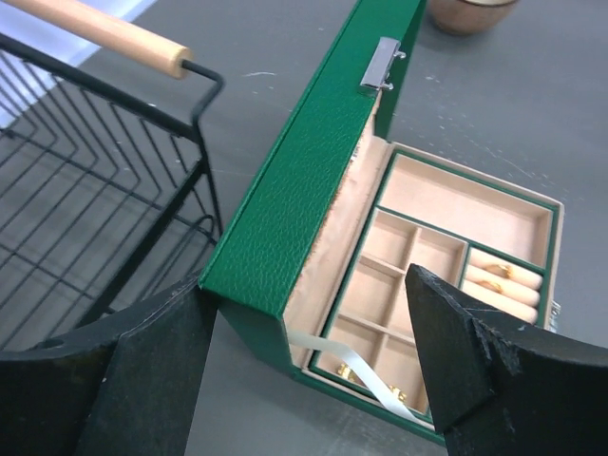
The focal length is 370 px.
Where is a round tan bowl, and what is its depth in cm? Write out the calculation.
Pixel: (454, 16)
Endpoints: (432, 17), (503, 17)
Apparent size = 503 - 432 = 71 px
True size ~ 8.8 cm
Distance from the camera = focal length * true size / apparent size = 370 * 8.8 / 71 = 45.9 cm
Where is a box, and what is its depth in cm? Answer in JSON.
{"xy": [345, 206], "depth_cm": 31.6}
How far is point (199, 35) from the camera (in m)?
0.494
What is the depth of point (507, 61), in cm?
50.2
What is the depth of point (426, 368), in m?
0.124
